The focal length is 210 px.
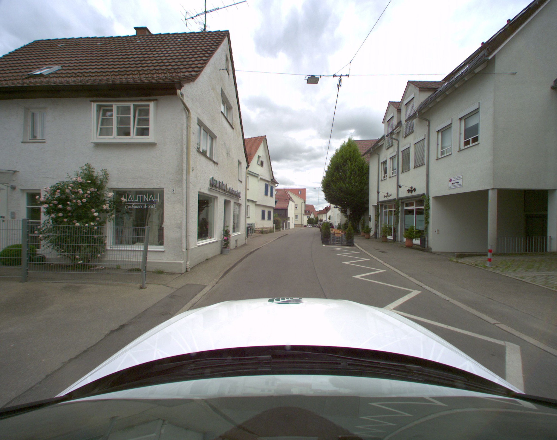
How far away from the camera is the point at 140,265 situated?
18.6 feet

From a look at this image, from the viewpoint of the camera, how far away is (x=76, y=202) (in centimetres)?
517

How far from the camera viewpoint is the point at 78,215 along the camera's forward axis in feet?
17.6

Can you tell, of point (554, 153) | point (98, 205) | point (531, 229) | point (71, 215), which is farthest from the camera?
point (531, 229)

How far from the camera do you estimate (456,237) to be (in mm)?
11402

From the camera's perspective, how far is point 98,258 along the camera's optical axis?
5.79 metres

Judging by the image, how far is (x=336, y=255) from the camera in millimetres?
9347

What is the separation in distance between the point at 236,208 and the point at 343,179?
12.9m

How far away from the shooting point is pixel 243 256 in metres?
8.18

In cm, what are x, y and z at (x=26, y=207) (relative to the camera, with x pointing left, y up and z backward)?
(749, 31, -609)

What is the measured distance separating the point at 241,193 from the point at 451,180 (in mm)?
10706

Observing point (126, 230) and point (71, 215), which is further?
point (126, 230)

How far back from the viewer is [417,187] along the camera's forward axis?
12.7 metres

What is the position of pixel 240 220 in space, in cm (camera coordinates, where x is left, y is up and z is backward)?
(241, -9, -1205)

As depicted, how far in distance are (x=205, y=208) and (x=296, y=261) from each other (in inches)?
295

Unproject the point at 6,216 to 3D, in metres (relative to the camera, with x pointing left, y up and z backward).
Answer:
(7.97, 0.06, -6.02)

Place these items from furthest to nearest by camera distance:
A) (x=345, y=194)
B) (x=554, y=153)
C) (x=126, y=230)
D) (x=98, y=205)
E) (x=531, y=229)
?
(x=345, y=194) → (x=531, y=229) → (x=554, y=153) → (x=126, y=230) → (x=98, y=205)

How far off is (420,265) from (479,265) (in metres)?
1.64

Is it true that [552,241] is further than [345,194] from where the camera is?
No

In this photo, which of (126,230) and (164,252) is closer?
(164,252)

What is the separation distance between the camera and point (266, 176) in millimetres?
23114

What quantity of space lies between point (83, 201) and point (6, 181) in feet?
7.97

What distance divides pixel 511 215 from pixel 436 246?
444cm
